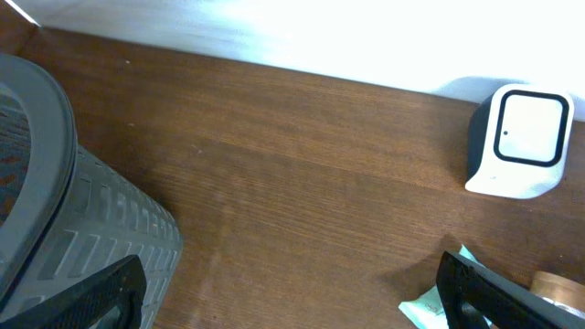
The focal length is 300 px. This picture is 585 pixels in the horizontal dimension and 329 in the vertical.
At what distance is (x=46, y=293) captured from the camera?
16.5 cm

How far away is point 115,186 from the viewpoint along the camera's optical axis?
0.744 ft

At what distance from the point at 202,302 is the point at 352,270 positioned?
0.639ft

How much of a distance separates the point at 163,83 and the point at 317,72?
0.26 m

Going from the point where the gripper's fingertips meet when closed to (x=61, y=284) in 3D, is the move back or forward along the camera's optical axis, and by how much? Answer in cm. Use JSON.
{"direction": "forward", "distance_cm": 8.1}

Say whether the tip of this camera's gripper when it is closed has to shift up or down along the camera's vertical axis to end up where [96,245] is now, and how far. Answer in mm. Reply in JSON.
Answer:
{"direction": "down", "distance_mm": 21}

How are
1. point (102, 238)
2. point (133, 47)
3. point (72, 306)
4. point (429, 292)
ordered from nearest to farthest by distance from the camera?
point (72, 306), point (102, 238), point (429, 292), point (133, 47)

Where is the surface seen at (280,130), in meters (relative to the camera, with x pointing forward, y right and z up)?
(0.452, -0.020, 0.053)

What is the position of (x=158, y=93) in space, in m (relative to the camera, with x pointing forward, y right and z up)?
(0.487, -0.223, 0.118)

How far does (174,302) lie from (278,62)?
37.9 centimetres

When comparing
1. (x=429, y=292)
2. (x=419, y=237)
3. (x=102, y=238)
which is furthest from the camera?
(x=419, y=237)

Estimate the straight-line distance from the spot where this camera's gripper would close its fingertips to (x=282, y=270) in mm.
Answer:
305

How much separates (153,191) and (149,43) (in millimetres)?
276

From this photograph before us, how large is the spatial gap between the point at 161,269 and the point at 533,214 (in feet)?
1.54

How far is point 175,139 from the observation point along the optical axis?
456 millimetres

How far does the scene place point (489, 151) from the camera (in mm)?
351

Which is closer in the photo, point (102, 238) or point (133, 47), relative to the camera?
point (102, 238)

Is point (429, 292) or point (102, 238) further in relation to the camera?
point (429, 292)

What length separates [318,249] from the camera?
1.277ft

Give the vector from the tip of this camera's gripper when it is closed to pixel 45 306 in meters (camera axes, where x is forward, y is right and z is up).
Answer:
(-0.032, -0.052, 0.004)

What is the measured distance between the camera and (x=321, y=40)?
1.351 feet

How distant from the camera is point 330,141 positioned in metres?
0.44

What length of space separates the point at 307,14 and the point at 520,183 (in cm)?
33.4

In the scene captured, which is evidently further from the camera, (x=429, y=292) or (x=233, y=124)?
(x=233, y=124)

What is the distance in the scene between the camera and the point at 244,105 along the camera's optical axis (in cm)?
47.0

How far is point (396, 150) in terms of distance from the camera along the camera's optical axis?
430 millimetres

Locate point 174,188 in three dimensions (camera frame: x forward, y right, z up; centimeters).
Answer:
(42.8, -17.3, -3.4)
